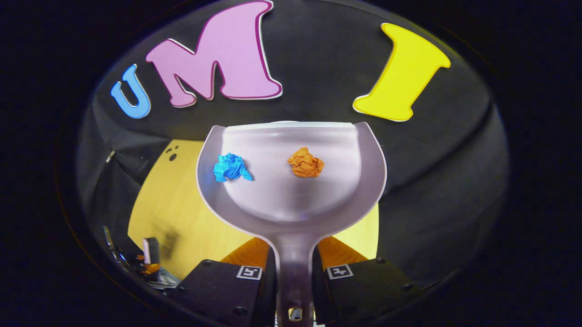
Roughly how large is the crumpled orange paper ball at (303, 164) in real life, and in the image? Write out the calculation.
Physical size ≈ 4.1 cm
Edge pixels: (292, 154), (318, 176)
Size in pixels = √((318 - 292)² + (176 - 154)²) = 34 px
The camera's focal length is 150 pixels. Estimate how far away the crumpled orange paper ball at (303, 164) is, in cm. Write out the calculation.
Depth = focal length × physical size / size in pixels = 150 × 4.1 / 34 = 18.1 cm
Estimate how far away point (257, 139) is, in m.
0.183
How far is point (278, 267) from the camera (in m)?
0.076
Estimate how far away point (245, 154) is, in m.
0.178
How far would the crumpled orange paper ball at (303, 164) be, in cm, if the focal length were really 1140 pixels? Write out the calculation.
Depth = focal length × physical size / size in pixels = 1140 × 4.1 / 34 = 137.5 cm
